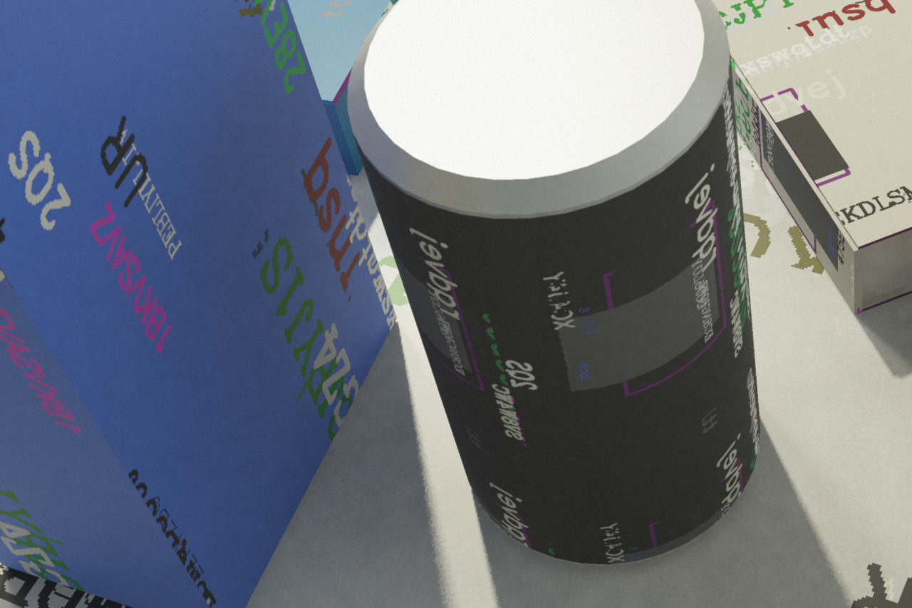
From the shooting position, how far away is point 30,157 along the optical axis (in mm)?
273

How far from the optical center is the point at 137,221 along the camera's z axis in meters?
0.304

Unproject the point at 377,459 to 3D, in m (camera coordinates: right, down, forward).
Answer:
(-0.018, 0.036, 0.393)

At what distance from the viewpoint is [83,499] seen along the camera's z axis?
338 mm

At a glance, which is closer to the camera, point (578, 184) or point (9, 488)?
point (578, 184)

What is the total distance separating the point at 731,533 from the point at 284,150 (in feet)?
0.408

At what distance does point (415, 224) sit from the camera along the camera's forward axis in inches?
11.30

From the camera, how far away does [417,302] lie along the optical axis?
314 mm

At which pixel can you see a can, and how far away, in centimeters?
[572,258], 28.1 centimeters

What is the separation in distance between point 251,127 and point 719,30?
97mm

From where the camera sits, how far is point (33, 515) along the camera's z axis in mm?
357

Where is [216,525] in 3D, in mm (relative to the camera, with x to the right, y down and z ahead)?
(-50, 46, 354)

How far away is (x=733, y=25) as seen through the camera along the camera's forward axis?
1.391 feet

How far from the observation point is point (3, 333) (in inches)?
11.43

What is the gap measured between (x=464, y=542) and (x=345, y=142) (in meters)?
0.117

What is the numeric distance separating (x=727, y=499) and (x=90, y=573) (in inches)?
5.44

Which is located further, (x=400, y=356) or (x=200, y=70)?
(x=400, y=356)

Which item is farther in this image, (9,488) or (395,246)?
(9,488)
